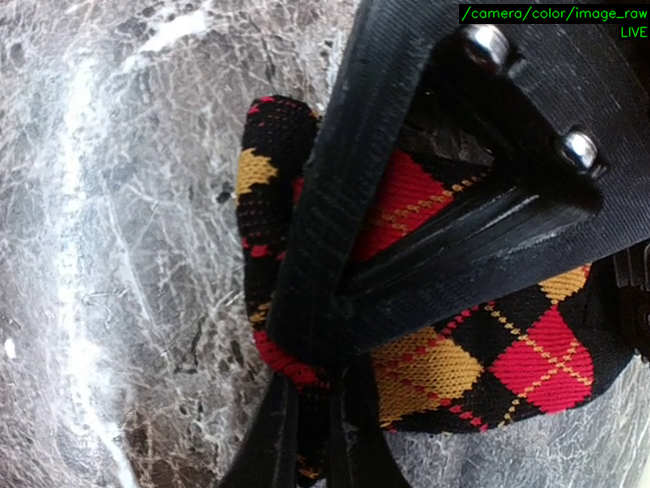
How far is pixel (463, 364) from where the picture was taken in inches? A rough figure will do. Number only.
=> 4
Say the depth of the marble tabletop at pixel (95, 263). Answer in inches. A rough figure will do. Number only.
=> 3
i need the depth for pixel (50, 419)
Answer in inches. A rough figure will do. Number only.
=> 3
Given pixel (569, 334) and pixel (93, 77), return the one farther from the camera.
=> pixel (569, 334)
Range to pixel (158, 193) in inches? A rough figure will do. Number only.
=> 3
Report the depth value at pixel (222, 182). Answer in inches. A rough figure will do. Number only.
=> 3
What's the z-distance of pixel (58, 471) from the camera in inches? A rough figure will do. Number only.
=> 3
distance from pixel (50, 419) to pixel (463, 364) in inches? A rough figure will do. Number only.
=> 4
